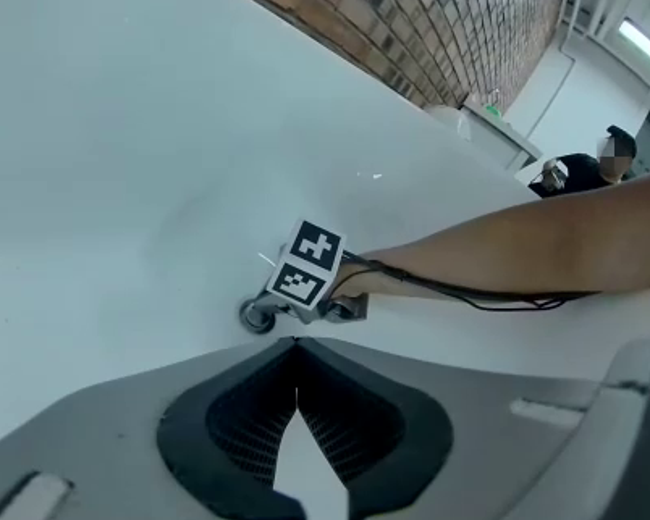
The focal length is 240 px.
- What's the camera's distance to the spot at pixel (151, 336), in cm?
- 29.6 cm
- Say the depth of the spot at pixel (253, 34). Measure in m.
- 0.241 m
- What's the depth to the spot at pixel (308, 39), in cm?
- 29.7 cm
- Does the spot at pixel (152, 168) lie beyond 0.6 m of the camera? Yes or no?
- no
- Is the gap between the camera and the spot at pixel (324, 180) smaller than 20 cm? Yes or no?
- no
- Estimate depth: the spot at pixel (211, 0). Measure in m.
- 0.172 m
